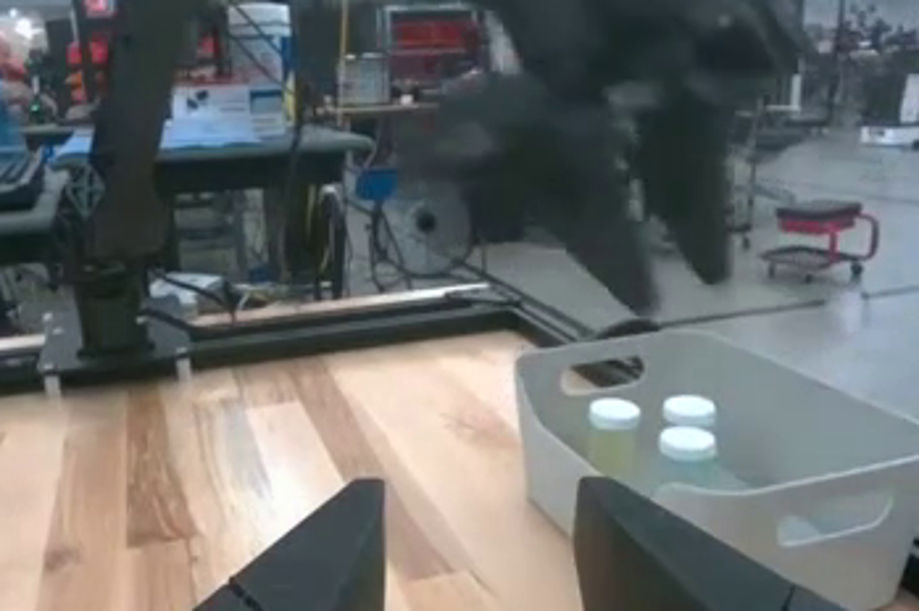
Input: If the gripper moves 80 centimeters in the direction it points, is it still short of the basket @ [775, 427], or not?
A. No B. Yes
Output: A
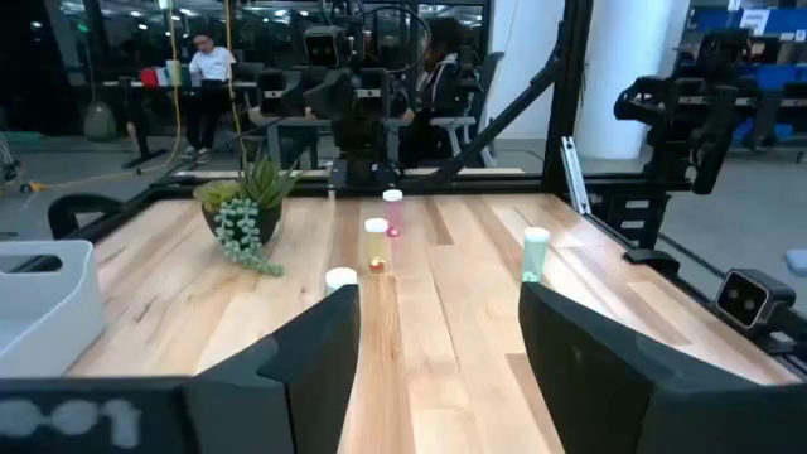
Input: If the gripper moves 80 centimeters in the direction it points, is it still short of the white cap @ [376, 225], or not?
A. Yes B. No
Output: B
